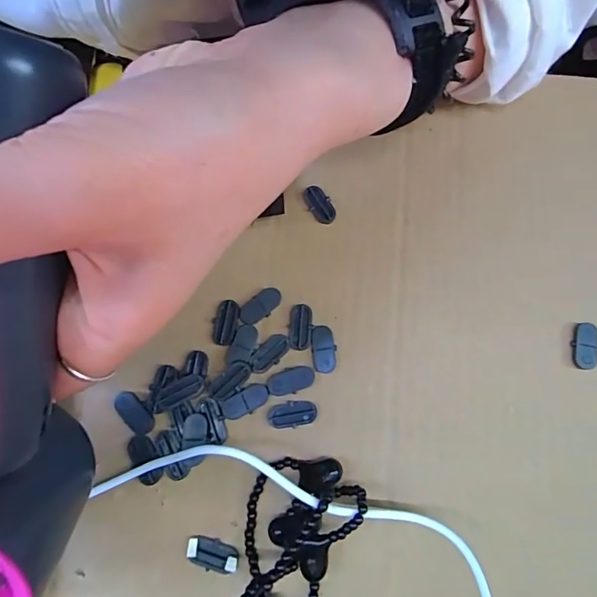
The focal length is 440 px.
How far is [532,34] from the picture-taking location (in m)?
0.165

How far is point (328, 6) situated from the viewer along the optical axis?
0.137 meters

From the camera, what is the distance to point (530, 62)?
0.566ft

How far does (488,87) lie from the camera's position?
17.8 centimetres

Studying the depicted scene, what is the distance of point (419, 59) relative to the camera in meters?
0.141

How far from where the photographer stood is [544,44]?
0.166 metres

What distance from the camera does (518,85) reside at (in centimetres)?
18.6

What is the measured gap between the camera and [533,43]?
0.167 metres
